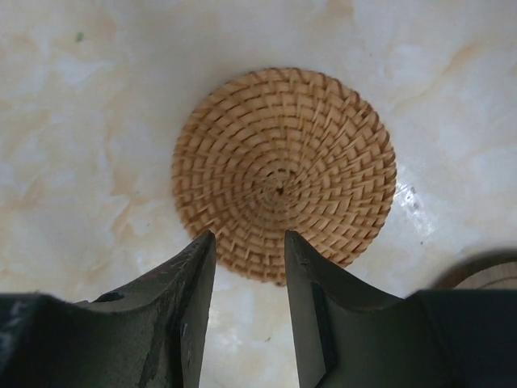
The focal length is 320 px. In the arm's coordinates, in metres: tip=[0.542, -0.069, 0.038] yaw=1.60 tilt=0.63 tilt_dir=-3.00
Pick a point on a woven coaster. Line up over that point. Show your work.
Woven coaster: pixel (284, 149)
Where the gripper would land: (250, 238)
Gap right in the picture ≈ 0.015 m
Gap up in the picture ≈ 0.043 m
Picture right, in the arm's axes = (cos(yaw), sin(yaw)) = (cos(1.60), sin(1.60)) = (-0.029, 1.000)
Picture up, in the arm's axes = (-sin(yaw), cos(yaw)) = (-1.000, -0.029)
Move = gap right * picture right + gap up * picture up = 0.015 * (-0.029, 1.000) + 0.043 * (-1.000, -0.029) = (-0.043, 0.014) m
Target = tip + move = (0.542, -0.069) + (-0.043, 0.014) = (0.499, -0.055) m
Distance to move = sqrt((-0.043)^2 + 0.014^2) = 0.045 m
Lined up already (within 0.02 m)? 0.045 >= 0.02, so no
